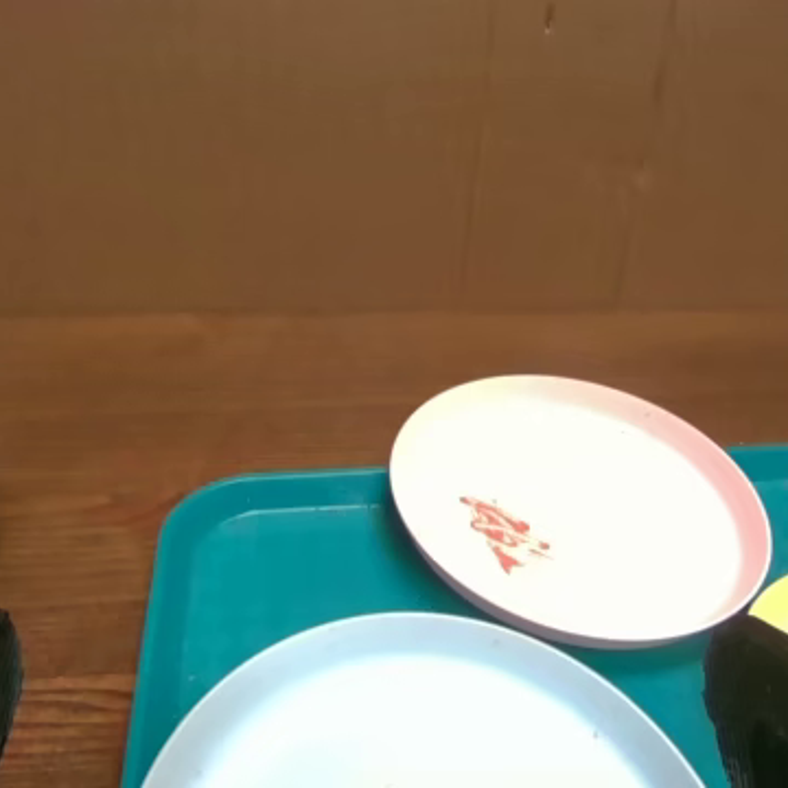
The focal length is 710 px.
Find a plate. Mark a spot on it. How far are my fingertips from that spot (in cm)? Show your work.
Where the fingertips would meet: pixel (358, 648), depth ≈ 9.5 cm
Plate: pixel (585, 515), depth ≈ 37.2 cm
Forward = object depth − fingertip depth = 37.2 − 9.5 = 27.7 cm
Right of the fingertips ≈ 11.6 cm
Down from the fingertips ≈ 2.9 cm
Total distance = √(forward² + right² + down²) = √(27.7² + 11.6² + 2.9²) = 30.2 cm
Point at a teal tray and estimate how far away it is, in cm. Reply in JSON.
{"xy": [287, 557], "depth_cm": 34.7}
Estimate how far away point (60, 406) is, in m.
0.470
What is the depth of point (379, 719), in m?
0.271
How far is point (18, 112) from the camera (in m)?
0.529
